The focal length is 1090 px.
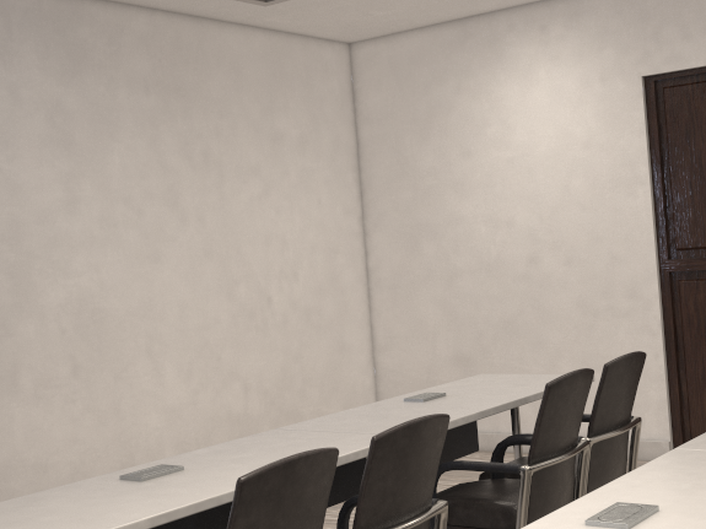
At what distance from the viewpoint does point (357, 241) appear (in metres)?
7.87

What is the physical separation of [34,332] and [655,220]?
3690mm

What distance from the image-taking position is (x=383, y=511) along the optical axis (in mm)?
2986

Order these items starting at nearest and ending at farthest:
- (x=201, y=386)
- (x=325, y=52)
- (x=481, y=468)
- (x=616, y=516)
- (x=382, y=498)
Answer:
(x=616, y=516) < (x=382, y=498) < (x=481, y=468) < (x=201, y=386) < (x=325, y=52)

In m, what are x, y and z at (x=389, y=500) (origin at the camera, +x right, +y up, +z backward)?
(0.10, -0.64, -2.99)

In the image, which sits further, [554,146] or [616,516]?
[554,146]

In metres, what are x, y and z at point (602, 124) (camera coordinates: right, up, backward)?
(1.55, 0.87, -6.79)

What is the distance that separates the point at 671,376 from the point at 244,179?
2.90 metres

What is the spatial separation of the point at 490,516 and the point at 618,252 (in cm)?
330

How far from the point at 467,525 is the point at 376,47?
4.62 meters

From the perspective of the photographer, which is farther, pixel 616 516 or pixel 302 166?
pixel 302 166

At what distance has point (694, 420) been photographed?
6598 mm

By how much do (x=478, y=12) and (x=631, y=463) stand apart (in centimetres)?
369

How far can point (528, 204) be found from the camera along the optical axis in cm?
712

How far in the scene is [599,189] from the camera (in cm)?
682

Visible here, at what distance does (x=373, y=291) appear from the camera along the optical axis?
791cm

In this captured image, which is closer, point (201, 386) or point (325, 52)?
point (201, 386)

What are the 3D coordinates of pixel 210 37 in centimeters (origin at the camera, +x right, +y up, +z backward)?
(-89, 142, -675)

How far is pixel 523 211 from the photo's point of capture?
7.15 m

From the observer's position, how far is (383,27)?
24.4ft

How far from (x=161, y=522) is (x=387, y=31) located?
5.36 m

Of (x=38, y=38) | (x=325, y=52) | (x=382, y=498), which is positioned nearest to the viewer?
(x=382, y=498)

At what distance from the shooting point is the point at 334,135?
25.3 feet
